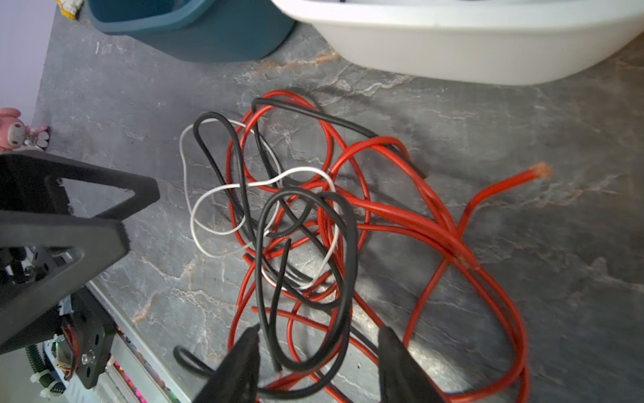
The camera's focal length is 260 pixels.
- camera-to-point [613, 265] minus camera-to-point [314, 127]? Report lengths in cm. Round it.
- Approx. -6 cm
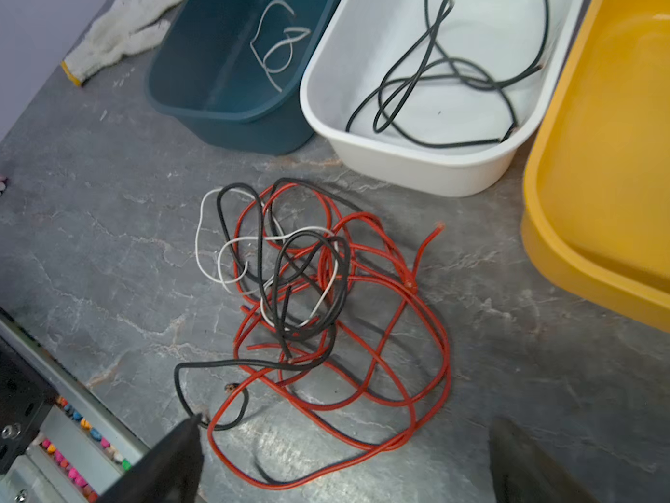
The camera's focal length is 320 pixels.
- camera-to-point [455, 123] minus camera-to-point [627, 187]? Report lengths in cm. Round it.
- Approx. 5 cm
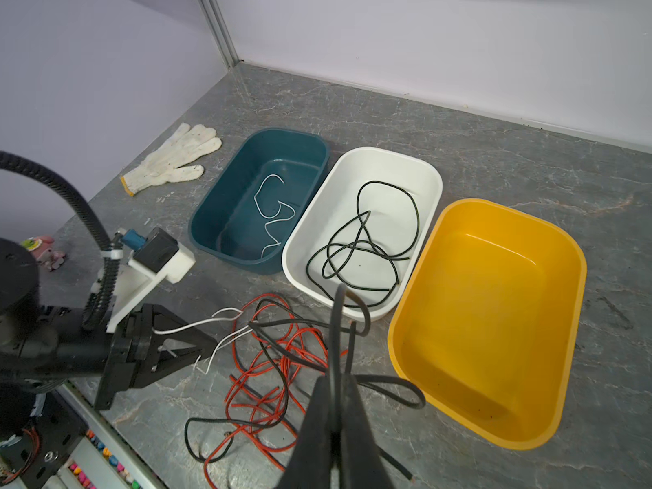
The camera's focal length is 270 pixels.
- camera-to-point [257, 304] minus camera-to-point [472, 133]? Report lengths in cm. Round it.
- Approx. -9 cm
